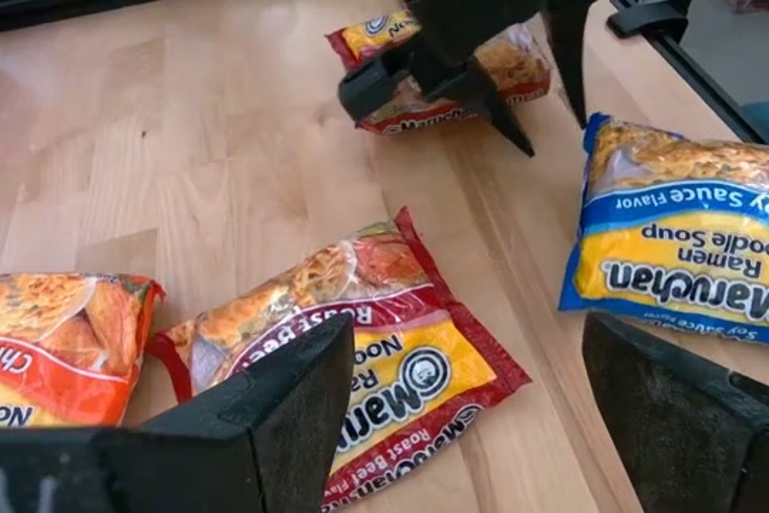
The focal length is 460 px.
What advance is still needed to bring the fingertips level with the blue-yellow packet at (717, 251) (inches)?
3.9 inches
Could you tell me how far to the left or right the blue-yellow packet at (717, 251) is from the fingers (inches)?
4.6 inches right
